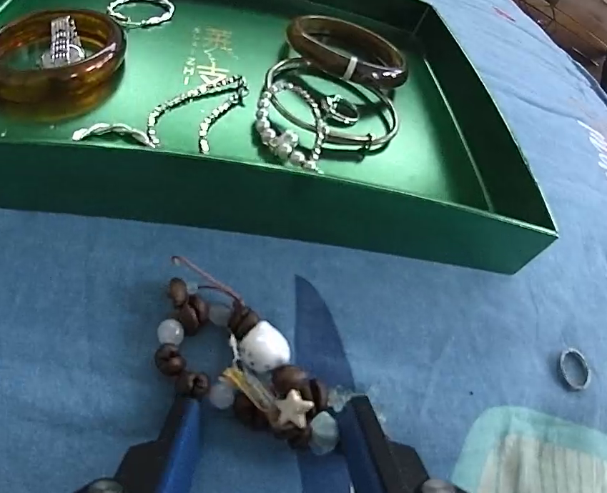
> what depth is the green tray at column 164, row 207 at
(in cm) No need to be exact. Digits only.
14
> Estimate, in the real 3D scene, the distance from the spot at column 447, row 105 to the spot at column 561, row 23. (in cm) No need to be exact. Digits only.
156
